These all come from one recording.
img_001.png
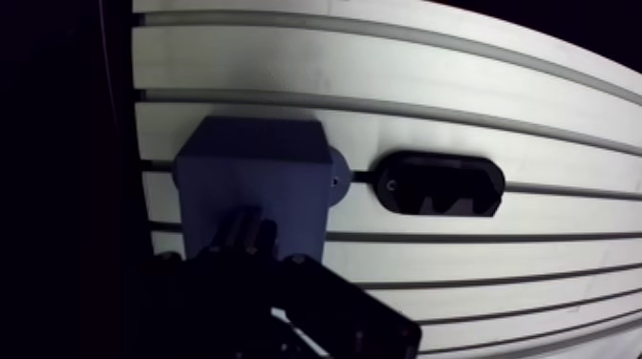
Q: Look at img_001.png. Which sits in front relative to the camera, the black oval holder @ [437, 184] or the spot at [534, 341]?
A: The black oval holder @ [437, 184]
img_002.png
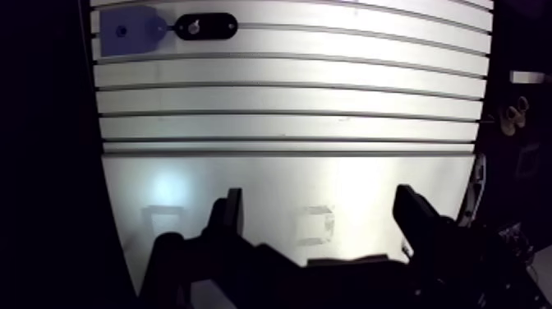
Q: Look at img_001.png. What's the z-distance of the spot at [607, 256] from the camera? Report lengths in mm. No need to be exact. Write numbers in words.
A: Three hundred twenty-one millimetres
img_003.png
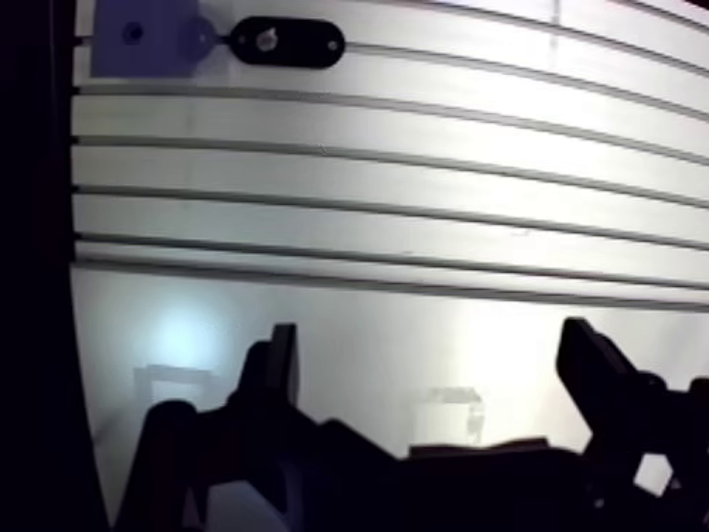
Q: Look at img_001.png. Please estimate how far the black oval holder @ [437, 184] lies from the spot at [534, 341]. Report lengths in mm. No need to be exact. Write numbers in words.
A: Three hundred fifteen millimetres
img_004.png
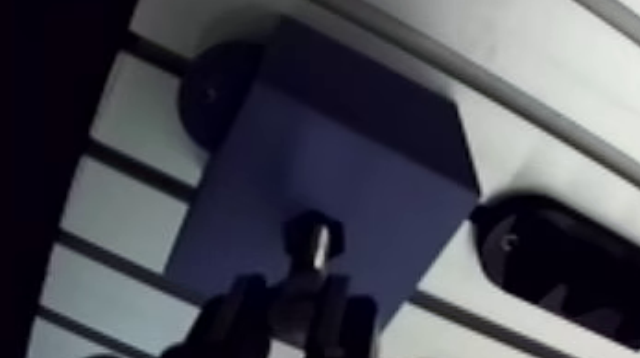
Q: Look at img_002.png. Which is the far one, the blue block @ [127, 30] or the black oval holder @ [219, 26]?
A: The black oval holder
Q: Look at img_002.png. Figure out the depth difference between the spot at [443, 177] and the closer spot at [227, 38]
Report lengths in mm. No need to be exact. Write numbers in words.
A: One hundred thirty-two millimetres
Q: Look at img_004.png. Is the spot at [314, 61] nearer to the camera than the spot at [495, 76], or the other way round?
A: The spot at [314, 61]
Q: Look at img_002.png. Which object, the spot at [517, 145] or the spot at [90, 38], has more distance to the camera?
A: The spot at [517, 145]
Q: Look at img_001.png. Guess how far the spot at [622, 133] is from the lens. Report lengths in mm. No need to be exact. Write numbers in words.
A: Two hundred fifty millimetres
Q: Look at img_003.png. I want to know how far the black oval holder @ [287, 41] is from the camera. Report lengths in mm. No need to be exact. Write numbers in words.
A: Four hundred fifty-four millimetres
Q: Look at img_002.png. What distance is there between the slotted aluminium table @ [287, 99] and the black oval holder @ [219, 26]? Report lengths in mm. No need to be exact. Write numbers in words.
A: One hundred seventy-two millimetres
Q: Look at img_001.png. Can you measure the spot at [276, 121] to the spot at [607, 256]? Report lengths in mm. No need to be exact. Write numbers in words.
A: Three hundred ninety-three millimetres
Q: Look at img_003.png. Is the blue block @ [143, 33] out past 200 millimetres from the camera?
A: Yep
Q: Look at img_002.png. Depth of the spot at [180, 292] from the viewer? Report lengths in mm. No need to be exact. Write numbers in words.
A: Ninety-four millimetres
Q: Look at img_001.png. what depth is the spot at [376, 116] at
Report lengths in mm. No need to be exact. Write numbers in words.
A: Two hundred thirty-four millimetres
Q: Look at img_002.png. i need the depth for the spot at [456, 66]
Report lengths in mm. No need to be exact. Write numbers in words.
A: Five hundred thirty-five millimetres
